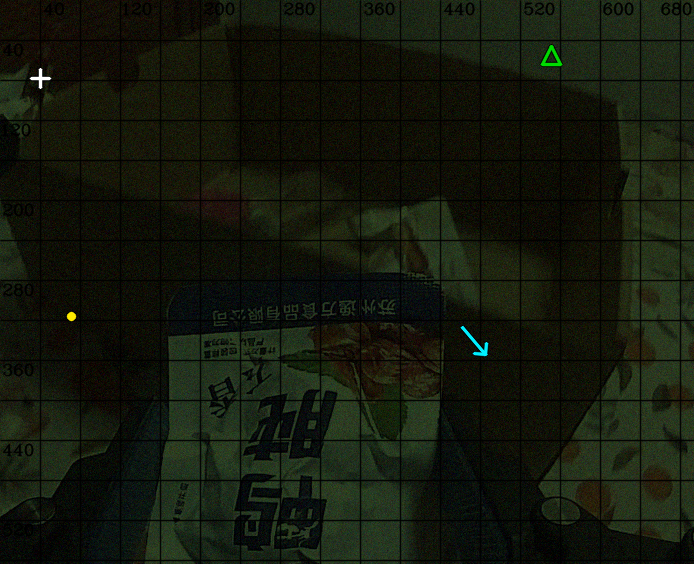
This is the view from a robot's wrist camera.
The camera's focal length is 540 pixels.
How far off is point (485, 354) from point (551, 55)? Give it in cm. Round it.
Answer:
205 centimeters
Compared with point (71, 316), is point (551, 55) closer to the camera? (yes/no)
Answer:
no
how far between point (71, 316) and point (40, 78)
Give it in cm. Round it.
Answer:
19 centimeters
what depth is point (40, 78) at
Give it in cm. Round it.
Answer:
14 centimeters
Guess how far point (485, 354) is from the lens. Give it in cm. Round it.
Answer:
17 centimeters
